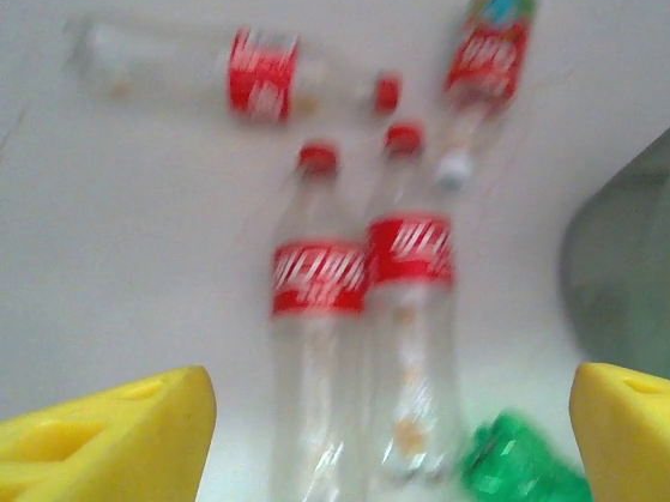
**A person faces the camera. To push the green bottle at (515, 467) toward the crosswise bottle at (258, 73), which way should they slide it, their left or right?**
right

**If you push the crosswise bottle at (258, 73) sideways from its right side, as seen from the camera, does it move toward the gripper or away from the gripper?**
away from the gripper

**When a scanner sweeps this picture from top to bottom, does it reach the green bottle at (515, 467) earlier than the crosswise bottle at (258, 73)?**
no

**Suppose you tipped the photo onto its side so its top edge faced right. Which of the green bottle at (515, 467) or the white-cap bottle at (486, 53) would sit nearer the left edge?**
the green bottle

